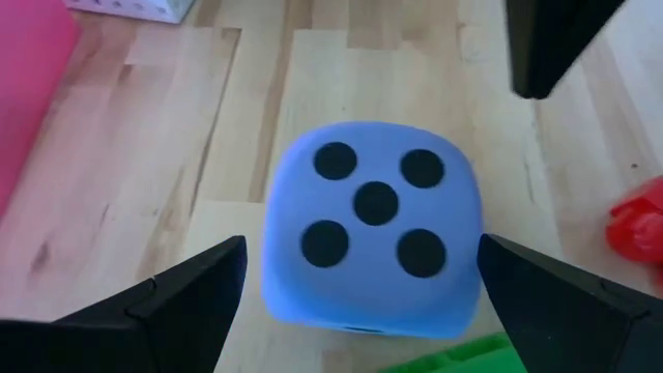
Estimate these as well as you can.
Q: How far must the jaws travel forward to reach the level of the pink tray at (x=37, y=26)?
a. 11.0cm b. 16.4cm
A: b
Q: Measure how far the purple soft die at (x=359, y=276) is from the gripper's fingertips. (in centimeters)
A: 1.0cm
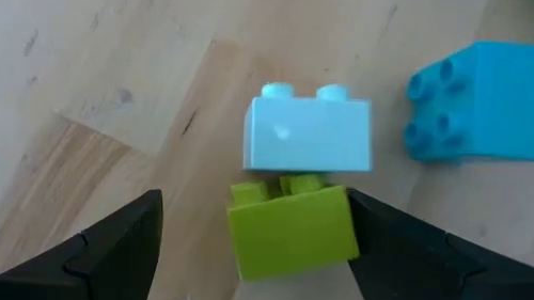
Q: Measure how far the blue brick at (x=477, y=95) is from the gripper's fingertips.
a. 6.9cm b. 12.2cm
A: a
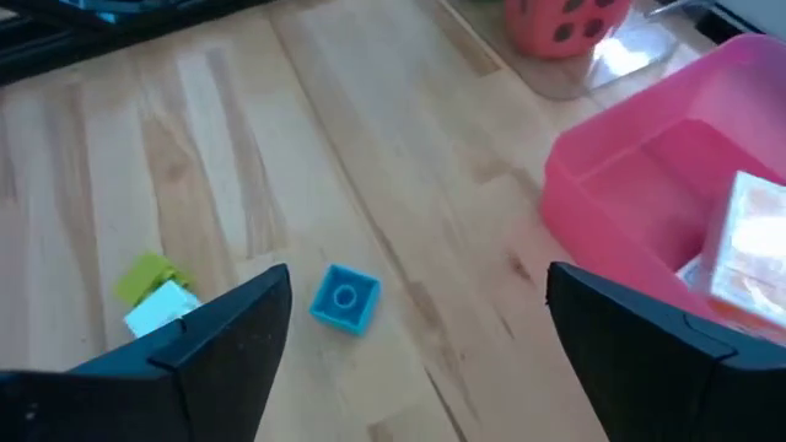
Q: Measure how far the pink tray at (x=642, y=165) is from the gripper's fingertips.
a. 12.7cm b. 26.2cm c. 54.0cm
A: b
